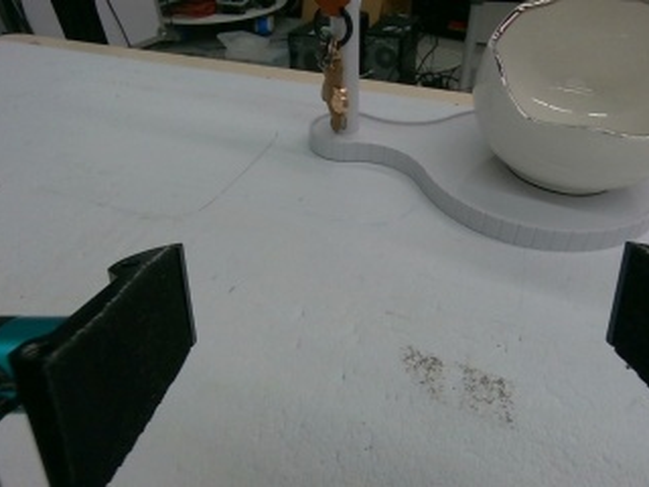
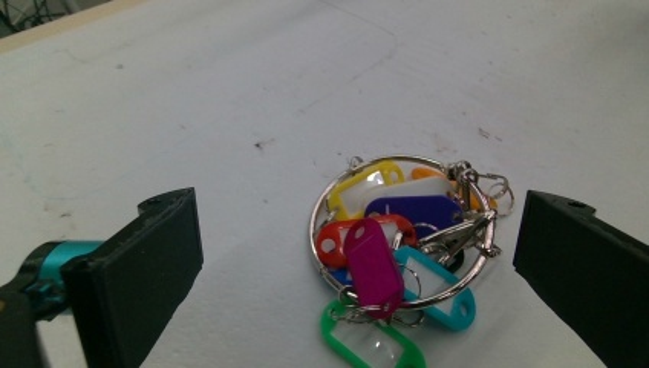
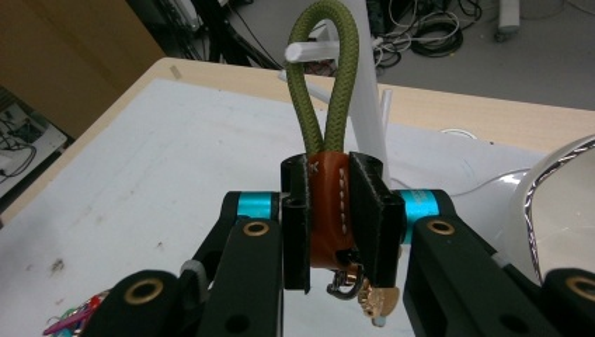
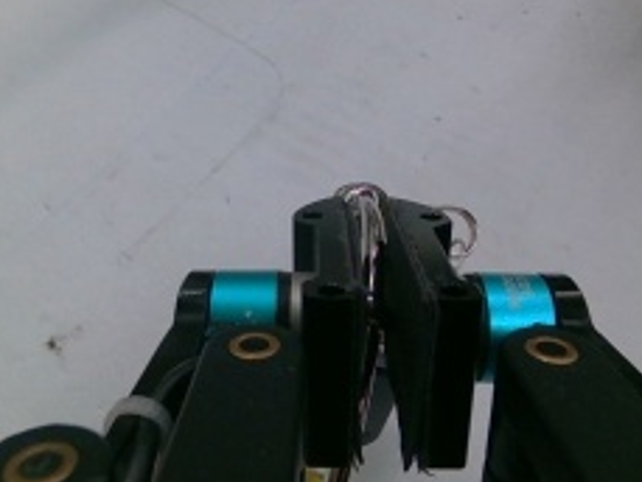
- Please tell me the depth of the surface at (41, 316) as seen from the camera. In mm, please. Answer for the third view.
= 356
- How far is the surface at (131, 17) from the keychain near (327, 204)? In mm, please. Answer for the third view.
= 2046
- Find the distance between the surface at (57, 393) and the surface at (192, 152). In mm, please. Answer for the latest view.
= 111
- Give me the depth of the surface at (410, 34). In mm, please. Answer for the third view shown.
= 1419
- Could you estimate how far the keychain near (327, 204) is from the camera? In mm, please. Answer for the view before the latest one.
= 102
